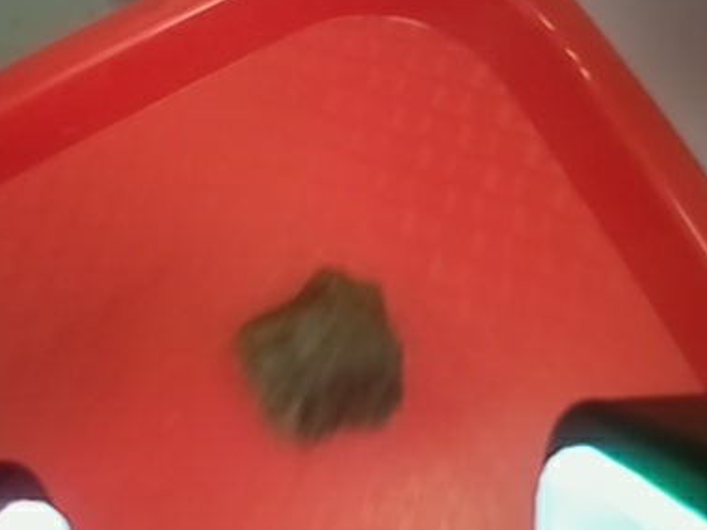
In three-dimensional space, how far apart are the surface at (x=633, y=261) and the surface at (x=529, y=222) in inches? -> 1.0 inches.
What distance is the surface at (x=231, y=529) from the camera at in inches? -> 5.1 inches.
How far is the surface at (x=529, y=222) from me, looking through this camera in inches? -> 5.9 inches.
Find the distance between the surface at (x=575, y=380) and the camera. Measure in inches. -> 5.7 inches.
